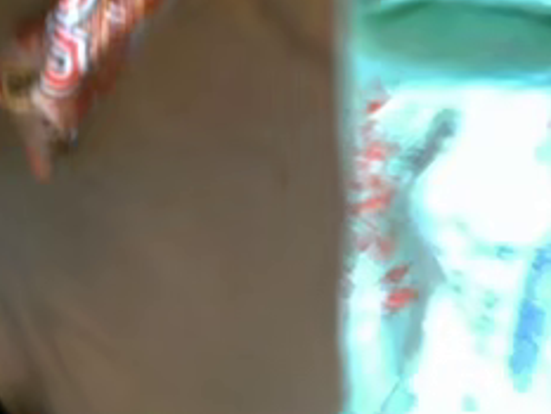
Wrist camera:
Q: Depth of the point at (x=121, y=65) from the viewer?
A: 25.7 centimetres
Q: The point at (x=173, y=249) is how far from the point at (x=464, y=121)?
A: 17.3 centimetres
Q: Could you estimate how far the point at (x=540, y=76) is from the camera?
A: 10.8 centimetres
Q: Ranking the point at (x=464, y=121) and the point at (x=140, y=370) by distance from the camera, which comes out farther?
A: the point at (x=140, y=370)
